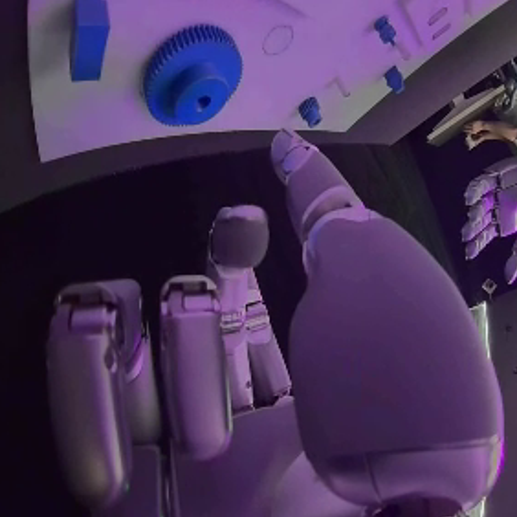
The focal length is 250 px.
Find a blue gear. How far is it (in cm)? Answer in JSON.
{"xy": [187, 81], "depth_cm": 11.2}
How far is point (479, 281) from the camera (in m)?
2.15
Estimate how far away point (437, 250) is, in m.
1.83
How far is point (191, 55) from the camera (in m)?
0.11
